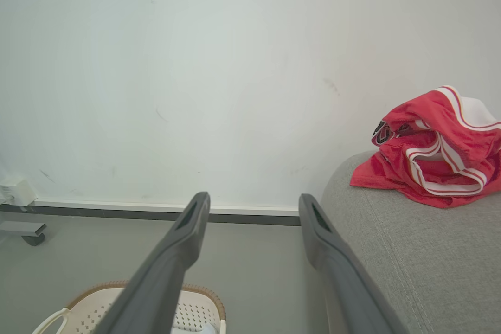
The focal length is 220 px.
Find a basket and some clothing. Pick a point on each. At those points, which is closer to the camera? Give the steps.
Basket: at (200, 307), depth: about 43.2 cm
Clothing: at (445, 160), depth: about 26.4 cm
Compare the depths: 26.4 < 43.2
Answer: clothing
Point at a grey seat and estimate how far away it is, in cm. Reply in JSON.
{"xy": [458, 261], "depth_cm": 20.9}
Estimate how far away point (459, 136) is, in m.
0.247
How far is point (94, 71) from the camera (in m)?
0.541
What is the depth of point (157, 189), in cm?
73.0
